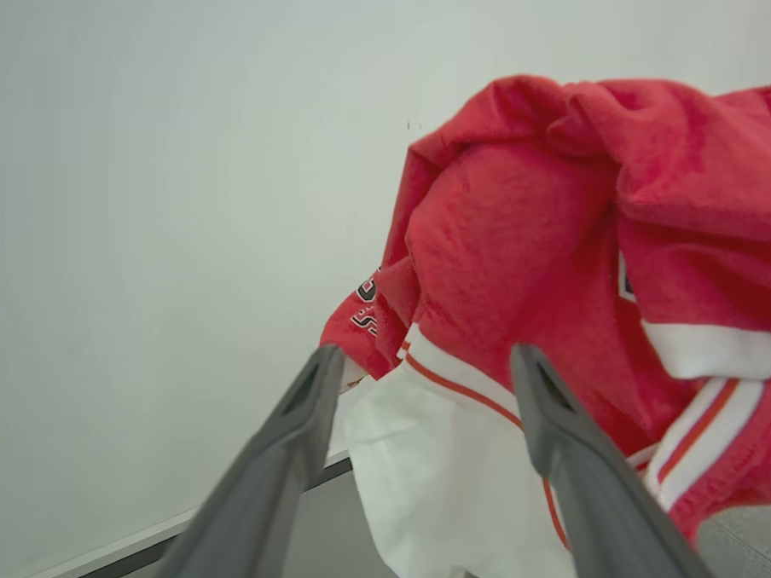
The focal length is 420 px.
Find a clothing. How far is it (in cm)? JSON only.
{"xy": [535, 248], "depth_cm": 13.6}
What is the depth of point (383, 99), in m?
0.50
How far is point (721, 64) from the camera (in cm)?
96.3
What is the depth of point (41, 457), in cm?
42.7
